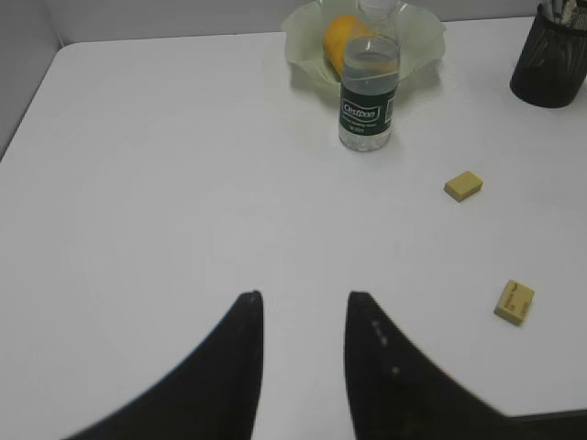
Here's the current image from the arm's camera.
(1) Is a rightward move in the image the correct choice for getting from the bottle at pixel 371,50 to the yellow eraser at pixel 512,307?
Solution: yes
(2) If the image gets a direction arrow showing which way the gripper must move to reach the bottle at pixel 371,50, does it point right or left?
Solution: right
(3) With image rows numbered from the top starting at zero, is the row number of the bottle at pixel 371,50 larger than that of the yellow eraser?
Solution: no
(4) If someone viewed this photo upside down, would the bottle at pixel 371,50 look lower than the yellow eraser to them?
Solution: yes
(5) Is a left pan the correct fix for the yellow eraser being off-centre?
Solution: no
